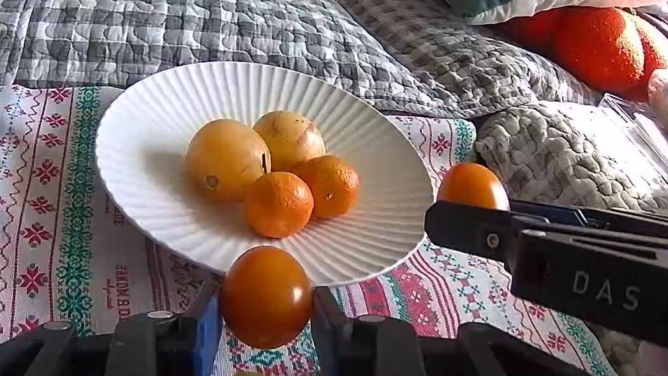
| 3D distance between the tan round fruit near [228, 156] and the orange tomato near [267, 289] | 14 cm |
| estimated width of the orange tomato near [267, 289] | 3 cm |
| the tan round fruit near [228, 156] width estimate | 5 cm |
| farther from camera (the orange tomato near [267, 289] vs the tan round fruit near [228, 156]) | The tan round fruit |
